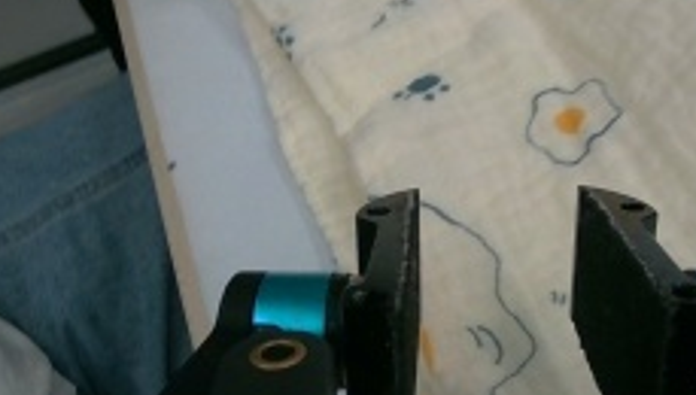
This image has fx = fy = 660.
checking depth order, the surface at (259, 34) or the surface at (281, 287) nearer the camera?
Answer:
The surface at (281, 287)
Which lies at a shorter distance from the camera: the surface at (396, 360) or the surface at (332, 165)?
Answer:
The surface at (396, 360)
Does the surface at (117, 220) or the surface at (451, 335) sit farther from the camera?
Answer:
The surface at (117, 220)
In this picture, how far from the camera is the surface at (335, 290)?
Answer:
8.2cm
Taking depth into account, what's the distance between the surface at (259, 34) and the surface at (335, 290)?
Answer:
19.0cm
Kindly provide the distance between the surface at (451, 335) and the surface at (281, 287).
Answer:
8.2cm
